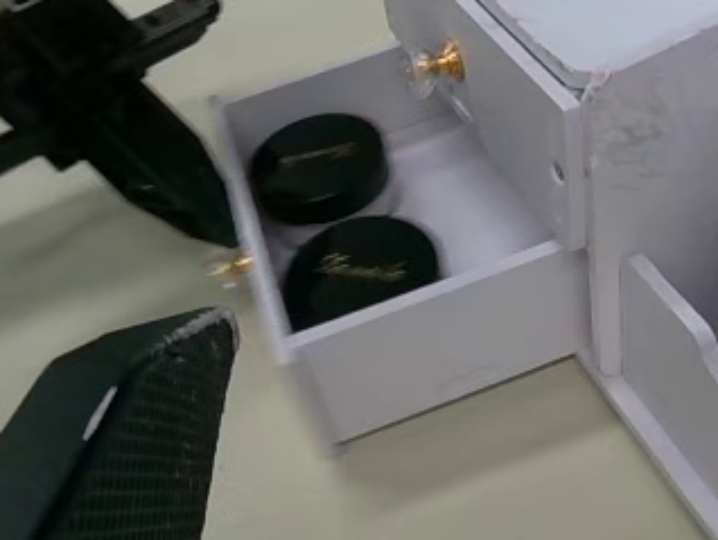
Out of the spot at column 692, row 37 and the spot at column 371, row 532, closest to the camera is the spot at column 692, row 37.
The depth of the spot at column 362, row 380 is 27.4 cm.
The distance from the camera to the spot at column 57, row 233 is 40.9 cm.
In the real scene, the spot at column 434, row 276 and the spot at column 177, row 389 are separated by 22.0 cm, point to point.
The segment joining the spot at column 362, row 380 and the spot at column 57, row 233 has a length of 19.7 cm.
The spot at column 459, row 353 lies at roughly 27.8 cm from the camera.
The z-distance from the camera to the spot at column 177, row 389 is 8.4 cm.
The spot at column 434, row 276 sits 30.0 cm from the camera.
